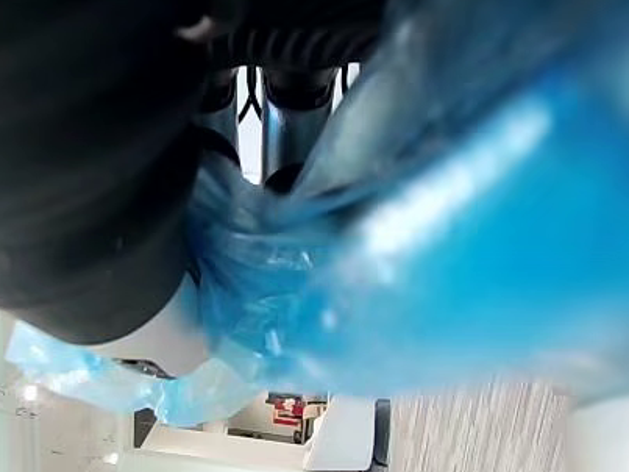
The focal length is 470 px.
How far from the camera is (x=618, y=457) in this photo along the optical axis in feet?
0.273

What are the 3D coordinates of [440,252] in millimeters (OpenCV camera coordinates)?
(22, 3, 86)

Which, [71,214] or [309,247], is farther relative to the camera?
[309,247]

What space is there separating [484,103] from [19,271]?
6.8 cm

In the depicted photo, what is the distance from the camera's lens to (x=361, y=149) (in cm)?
8.3

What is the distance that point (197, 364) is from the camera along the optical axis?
10.0 centimetres

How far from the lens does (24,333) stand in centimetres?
10.4

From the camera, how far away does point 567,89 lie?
66 mm

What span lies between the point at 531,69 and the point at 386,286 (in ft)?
0.133

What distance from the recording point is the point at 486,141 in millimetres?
76

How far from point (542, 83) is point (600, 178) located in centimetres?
2.6

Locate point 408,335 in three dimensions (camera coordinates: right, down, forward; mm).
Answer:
(17, 18, 88)

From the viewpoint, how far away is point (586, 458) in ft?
0.288

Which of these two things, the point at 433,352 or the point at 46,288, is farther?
the point at 433,352

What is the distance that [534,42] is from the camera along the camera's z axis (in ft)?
0.211

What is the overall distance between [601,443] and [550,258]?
32mm

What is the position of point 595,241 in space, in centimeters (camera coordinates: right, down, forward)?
(5.0, 0.1, 9.1)

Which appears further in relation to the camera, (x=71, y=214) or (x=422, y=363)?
(x=422, y=363)

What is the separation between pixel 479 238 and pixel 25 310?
75 millimetres

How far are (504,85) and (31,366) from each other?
121 millimetres

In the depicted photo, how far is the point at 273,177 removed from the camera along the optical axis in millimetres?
110
